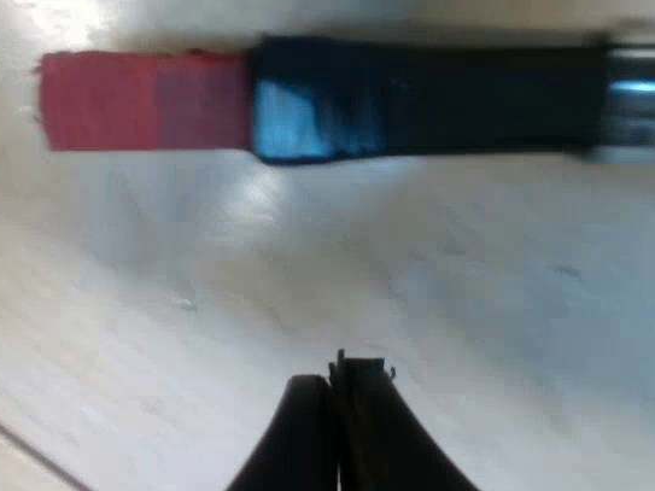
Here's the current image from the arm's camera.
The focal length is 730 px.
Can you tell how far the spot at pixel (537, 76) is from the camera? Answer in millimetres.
Maybe 145 mm.
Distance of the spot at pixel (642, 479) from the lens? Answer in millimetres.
I'd estimate 182 mm.
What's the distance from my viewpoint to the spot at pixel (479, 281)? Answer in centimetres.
Depth: 17.5 cm.
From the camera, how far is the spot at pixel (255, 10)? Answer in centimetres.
16.7 cm.
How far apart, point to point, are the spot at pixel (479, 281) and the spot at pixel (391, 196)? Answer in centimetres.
Best guess: 2.9 cm.
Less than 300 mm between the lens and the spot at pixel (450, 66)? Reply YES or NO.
YES.
